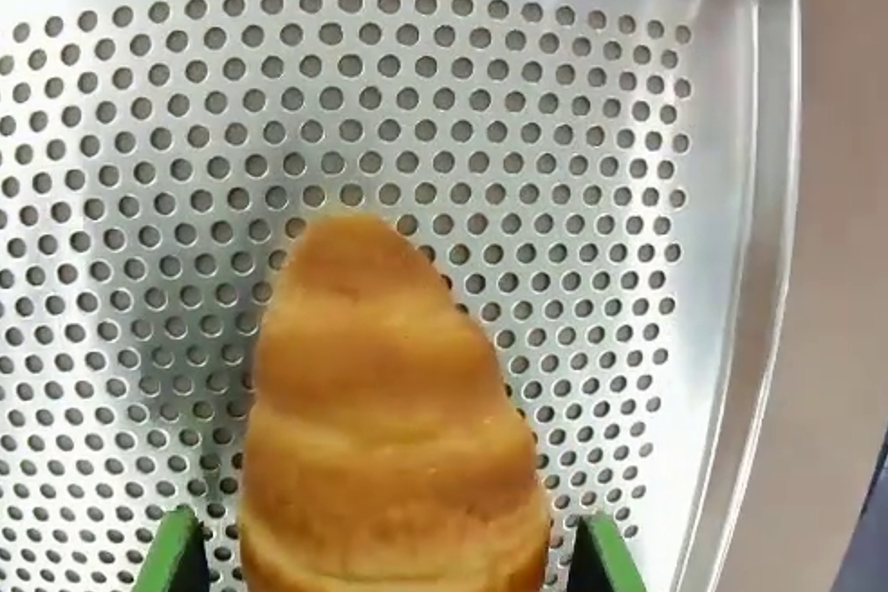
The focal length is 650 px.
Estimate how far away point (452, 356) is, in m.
0.12
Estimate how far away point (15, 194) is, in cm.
13.0
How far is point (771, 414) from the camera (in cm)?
17.8
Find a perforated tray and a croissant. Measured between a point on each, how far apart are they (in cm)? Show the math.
Perforated tray: at (26, 172), depth ≈ 12.7 cm
Croissant: at (387, 459), depth ≈ 11.5 cm
Offset in the image plane ≈ 10.0 cm
Depth offset = 12.7 − 11.5 = 1.2 cm
Total distance = √(offset in the image plane² + depth offset²) = √(10.0² + 1.2²) = 10.1 cm
